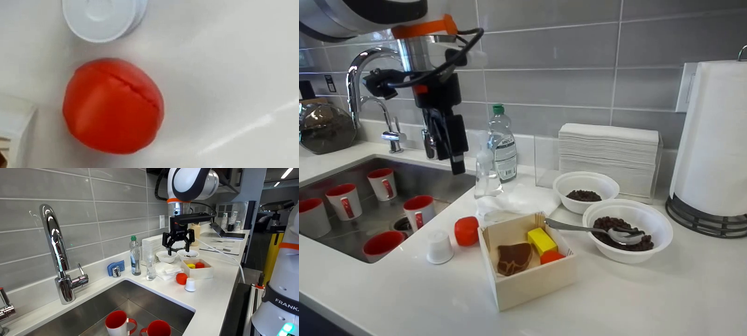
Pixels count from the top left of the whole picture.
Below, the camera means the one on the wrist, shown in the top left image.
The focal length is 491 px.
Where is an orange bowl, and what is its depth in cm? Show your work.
Position in the image: (114, 106)
Edges: (65, 94), (163, 118)
Size in the image = √((163 − 65)² + (118 − 94)²) = 101 px
Physical size ≈ 5.7 cm
Distance from the camera = focal length × physical size / size in the image = 491 × 5.7 / 101 = 27.7 cm
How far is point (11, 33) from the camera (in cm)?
30.2
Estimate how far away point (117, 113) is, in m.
0.268
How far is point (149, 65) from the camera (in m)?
0.307
